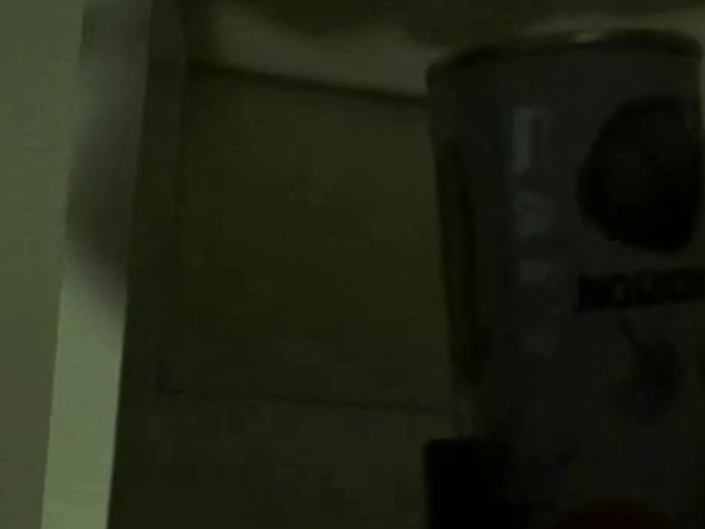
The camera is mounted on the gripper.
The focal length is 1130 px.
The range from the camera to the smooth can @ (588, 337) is 15.4 cm.
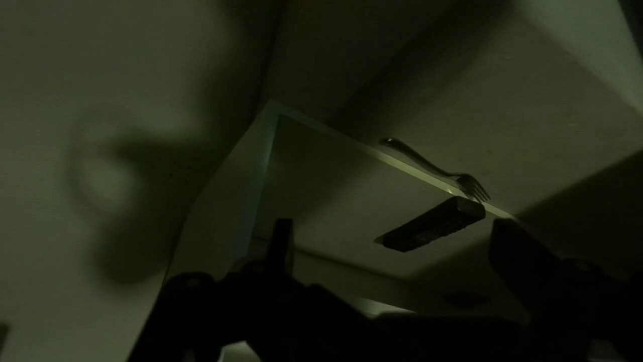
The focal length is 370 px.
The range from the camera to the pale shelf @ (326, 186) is 52.1 cm.
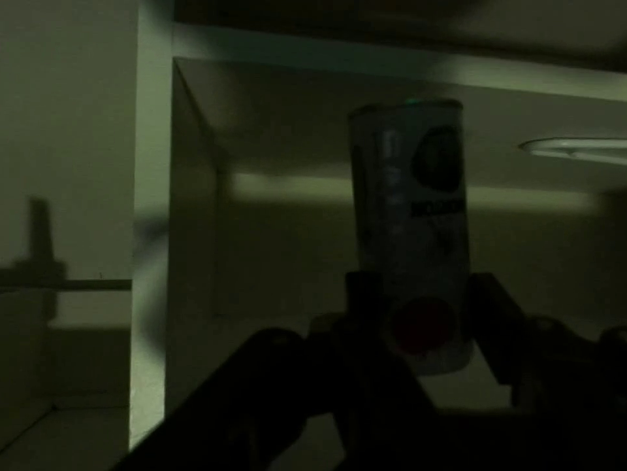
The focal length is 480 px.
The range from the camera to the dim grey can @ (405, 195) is 15.4 cm.
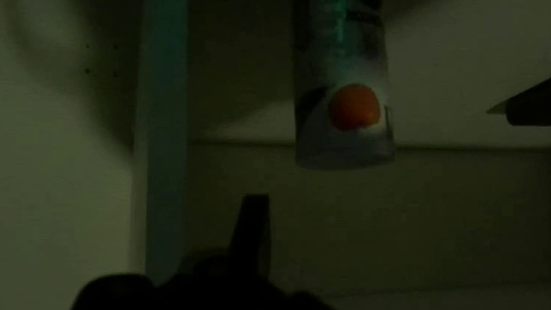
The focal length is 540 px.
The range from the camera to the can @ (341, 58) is 20.6 cm.
